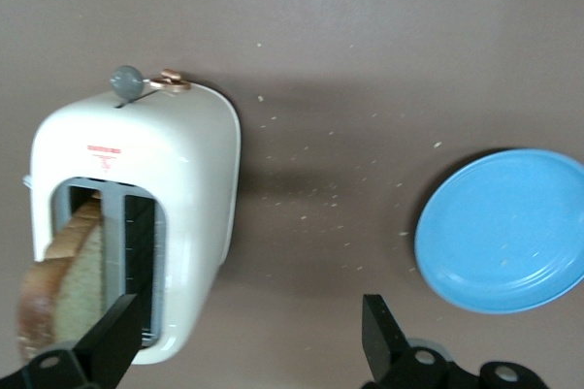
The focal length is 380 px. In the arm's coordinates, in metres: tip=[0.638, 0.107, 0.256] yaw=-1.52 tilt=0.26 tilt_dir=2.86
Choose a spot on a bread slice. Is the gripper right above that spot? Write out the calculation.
Bread slice: pixel (61, 297)
Where the gripper would land: (287, 138)
Error right in the picture ~ -0.129 m
Error up in the picture ~ -0.042 m
Picture right, in the arm's axes = (cos(yaw), sin(yaw)) = (cos(-1.52), sin(-1.52)) = (0.051, -0.999)
Picture up, in the arm's axes = (-sin(yaw), cos(yaw)) = (0.999, 0.051)
Move = error right * picture right + error up * picture up = -0.129 * (0.051, -0.999) + (-0.042) * (0.999, 0.051) = (-0.049, 0.127) m
New position = tip + move = (0.638, 0.107) + (-0.049, 0.127) = (0.589, 0.234) m
Length of the move = sqrt((-0.049)**2 + 0.127**2) = 0.136 m
Lined up (within 0.02 m)? 0.136 >= 0.02, so no
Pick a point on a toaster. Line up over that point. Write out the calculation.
Toaster: pixel (155, 151)
Where the gripper would land: (287, 138)
Error right in the picture ~ -0.080 m
Error up in the picture ~ 0.035 m (measured parallel to the ground, though from here the point appears below the landing spot)
Picture right, in the arm's axes = (cos(yaw), sin(yaw)) = (cos(-1.52), sin(-1.52)) = (0.051, -0.999)
Picture up, in the arm's axes = (-sin(yaw), cos(yaw)) = (0.999, 0.051)
Move = error right * picture right + error up * picture up = -0.080 * (0.051, -0.999) + 0.035 * (0.999, 0.051) = (0.031, 0.082) m
New position = tip + move = (0.638, 0.107) + (0.031, 0.082) = (0.669, 0.189) m
Length of the move = sqrt(0.031**2 + 0.082**2) = 0.088 m
Lined up before the move (within 0.02 m)? 0.088 >= 0.02, so no
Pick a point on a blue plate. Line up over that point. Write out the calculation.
Blue plate: pixel (501, 229)
Where the gripper would land: (287, 138)
Error right in the picture ~ 0.241 m
Error up in the picture ~ -0.104 m
Picture right, in the arm's axes = (cos(yaw), sin(yaw)) = (cos(-1.52), sin(-1.52)) = (0.051, -0.999)
Picture up, in the arm's axes = (-sin(yaw), cos(yaw)) = (0.999, 0.051)
Move = error right * picture right + error up * picture up = 0.241 * (0.051, -0.999) + (-0.104) * (0.999, 0.051) = (-0.092, -0.246) m
New position = tip + move = (0.638, 0.107) + (-0.092, -0.246) = (0.546, -0.139) m
Length of the move = sqrt((-0.092)**2 + (-0.246)**2) = 0.263 m
Lined up before the move (within 0.02 m)? 0.263 >= 0.02, so no
